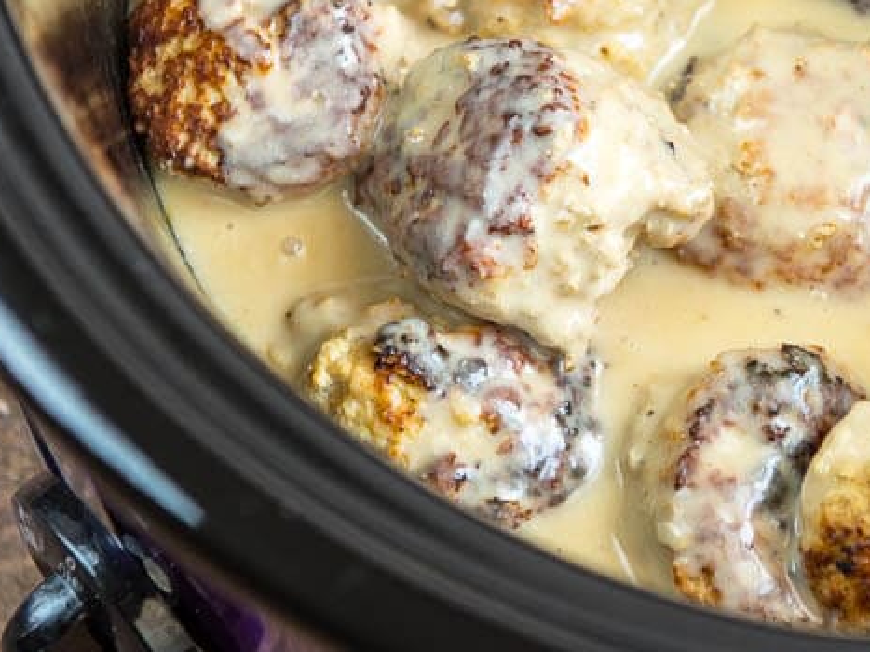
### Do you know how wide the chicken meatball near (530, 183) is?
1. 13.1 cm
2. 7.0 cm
2.

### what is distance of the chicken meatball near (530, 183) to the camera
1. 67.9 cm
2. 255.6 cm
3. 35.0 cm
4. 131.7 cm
1.

